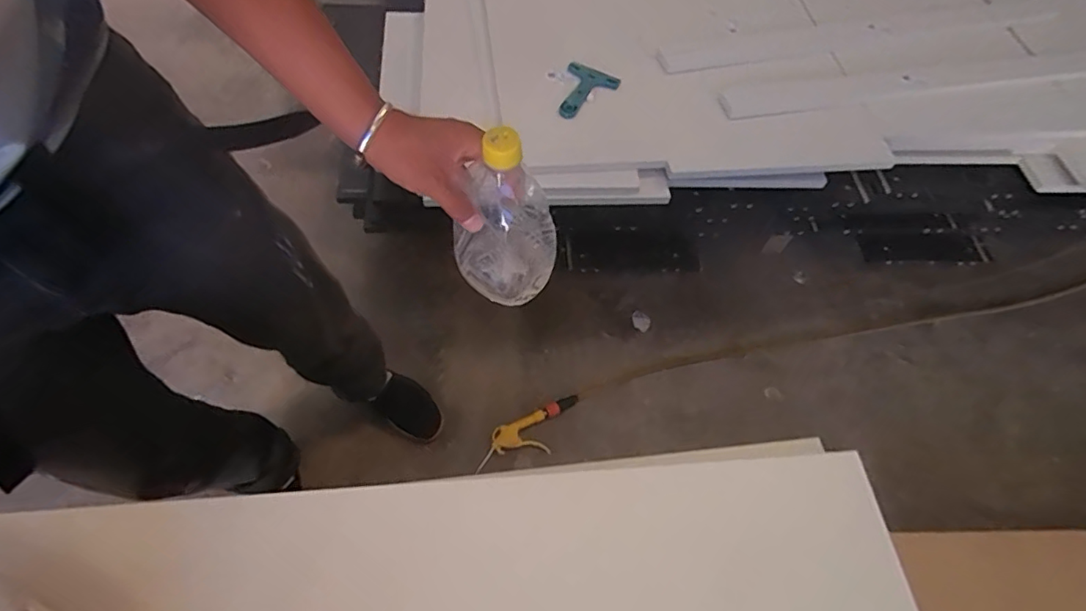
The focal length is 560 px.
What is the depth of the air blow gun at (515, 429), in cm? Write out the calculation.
Edges: (475, 473), (578, 395)
Physical size ≈ 27.2 cm
Size in the image = √((578 - 475)² + (473 - 395)²) = 129 px
Distance from the camera = focal length × physical size / size in the image = 560 × 27.2 / 129 = 118.1 cm
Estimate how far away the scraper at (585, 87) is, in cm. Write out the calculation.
Edges: (585, 65), (565, 119)
Physical size ≈ 10.4 cm
Size in the image = √((585 - 565)² + (119 - 65)²) = 58 px
Distance from the camera = focal length × physical size / size in the image = 560 × 10.4 / 58 = 100.4 cm
